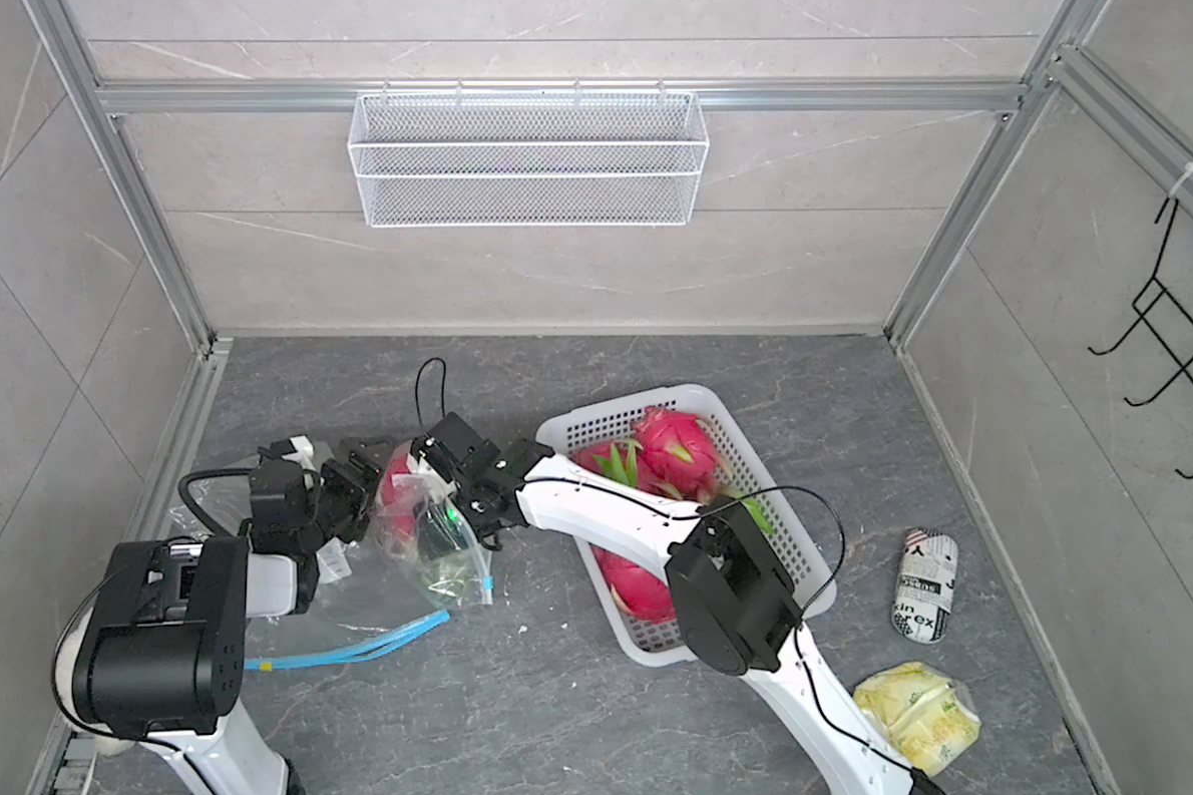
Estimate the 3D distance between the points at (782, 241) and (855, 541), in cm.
46.2
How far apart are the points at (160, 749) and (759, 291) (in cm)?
103.5
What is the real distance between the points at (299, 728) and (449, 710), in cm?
17.2
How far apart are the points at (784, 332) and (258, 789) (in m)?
1.035
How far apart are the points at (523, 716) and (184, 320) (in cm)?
83.4
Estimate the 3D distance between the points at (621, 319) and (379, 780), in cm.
77.9
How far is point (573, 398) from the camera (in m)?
1.146
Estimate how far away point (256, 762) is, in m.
0.613
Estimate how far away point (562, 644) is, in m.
0.893
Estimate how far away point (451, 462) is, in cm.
79.5
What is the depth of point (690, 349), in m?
1.212
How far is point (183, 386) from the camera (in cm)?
123.3
